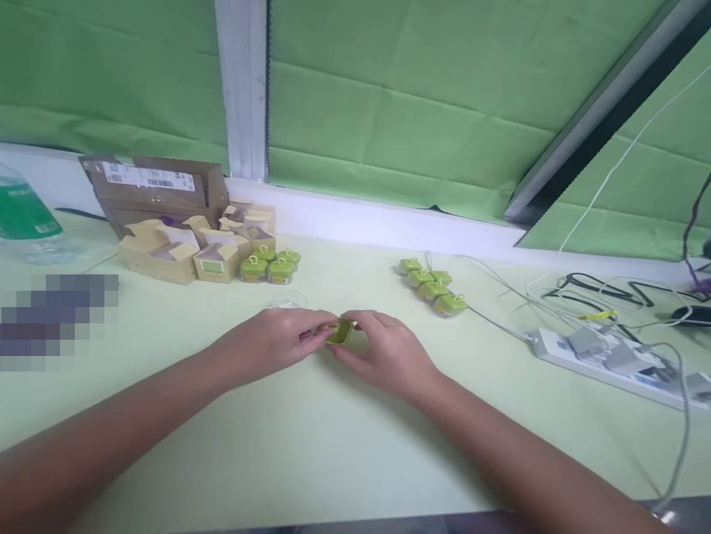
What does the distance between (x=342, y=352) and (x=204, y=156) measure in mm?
664

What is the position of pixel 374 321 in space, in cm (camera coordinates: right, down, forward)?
(2.1, 8.2, 27.0)

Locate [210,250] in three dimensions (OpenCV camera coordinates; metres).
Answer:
(-0.254, -0.038, 0.410)

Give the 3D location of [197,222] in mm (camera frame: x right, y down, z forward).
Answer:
(-274, -102, 404)

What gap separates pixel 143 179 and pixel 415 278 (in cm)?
54.6

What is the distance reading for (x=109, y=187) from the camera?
38.1 centimetres

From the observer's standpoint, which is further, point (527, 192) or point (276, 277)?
point (527, 192)

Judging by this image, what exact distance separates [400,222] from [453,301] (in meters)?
0.331

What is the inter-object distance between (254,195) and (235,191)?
5.3cm

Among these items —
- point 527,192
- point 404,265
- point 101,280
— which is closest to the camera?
point 101,280

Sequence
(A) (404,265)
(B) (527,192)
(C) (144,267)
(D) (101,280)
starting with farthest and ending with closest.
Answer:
1. (B) (527,192)
2. (A) (404,265)
3. (C) (144,267)
4. (D) (101,280)

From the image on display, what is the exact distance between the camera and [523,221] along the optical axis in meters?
0.751

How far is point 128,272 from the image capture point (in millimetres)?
402

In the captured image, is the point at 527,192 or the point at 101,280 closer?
the point at 101,280

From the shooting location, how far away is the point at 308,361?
31.6 centimetres

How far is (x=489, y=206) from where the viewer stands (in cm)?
77.0

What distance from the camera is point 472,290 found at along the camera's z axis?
1.914 feet

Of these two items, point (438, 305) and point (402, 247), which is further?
point (402, 247)

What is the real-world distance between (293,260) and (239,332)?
0.854 ft

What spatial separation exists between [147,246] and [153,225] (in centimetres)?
4.6

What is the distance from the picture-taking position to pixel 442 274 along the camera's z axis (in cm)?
52.8

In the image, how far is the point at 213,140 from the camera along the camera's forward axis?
0.556 m

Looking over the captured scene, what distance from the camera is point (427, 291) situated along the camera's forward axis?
1.602 feet
